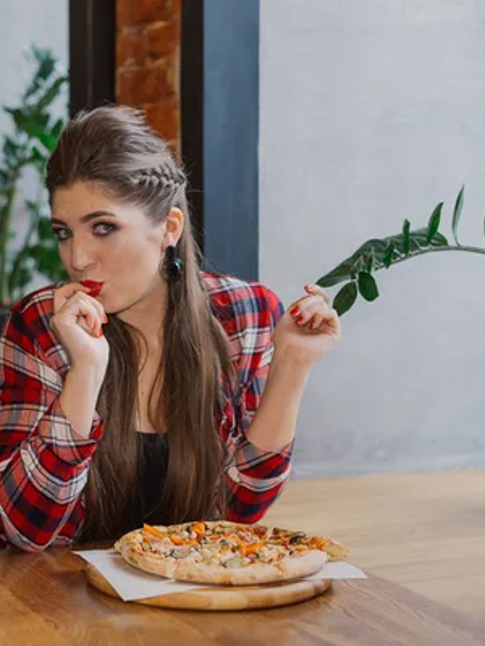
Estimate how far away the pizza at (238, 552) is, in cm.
152.1
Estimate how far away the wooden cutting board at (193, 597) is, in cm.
140.7
